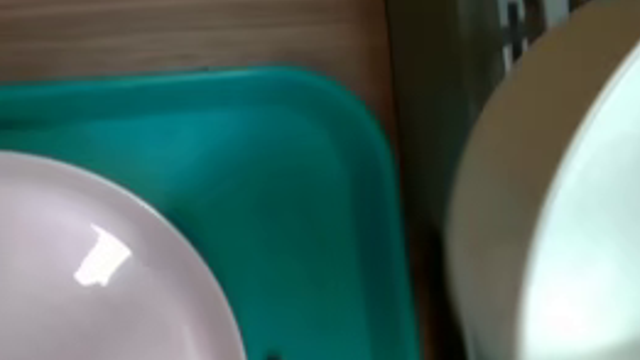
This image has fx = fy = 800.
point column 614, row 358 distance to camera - 18 cm.
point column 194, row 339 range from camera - 30 cm.
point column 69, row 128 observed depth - 30 cm.
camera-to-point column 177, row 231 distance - 29 cm.
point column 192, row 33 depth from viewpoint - 32 cm.
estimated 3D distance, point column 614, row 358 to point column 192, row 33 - 20 cm.
